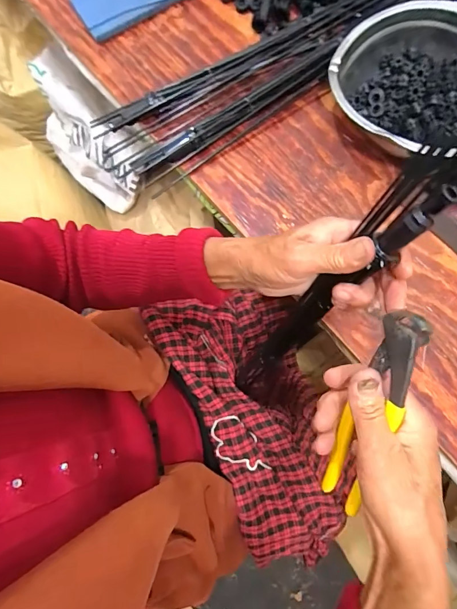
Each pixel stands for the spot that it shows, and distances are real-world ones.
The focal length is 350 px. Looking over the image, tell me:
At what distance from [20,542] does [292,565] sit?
103.7 cm

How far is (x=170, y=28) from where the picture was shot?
20.49 inches

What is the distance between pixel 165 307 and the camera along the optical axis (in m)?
0.550

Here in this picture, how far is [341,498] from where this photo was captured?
0.502 m

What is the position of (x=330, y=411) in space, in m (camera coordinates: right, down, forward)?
(0.079, 0.079, 0.251)

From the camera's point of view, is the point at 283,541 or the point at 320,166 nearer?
the point at 320,166

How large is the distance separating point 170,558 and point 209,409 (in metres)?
0.166

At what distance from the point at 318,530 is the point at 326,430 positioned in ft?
1.175

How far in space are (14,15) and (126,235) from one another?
992mm

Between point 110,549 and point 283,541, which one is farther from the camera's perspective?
point 283,541

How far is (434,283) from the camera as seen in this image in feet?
1.267

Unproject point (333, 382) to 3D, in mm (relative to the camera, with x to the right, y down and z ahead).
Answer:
(83, 59, 257)

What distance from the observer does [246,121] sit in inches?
17.91

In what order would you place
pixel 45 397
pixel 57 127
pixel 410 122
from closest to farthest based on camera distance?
pixel 45 397 < pixel 410 122 < pixel 57 127

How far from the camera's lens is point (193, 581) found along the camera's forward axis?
38.5 cm

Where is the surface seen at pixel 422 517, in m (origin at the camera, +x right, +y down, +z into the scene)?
(0.119, 0.127, 0.193)

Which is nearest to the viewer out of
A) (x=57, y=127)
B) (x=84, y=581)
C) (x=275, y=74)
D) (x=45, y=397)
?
(x=84, y=581)

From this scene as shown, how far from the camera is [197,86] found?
1.532 feet

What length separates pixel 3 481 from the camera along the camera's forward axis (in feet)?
0.619

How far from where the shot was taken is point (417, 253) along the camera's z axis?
1.299ft

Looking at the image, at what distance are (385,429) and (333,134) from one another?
0.383 m

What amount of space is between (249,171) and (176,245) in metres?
0.173

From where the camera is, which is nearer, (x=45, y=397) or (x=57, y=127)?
(x=45, y=397)
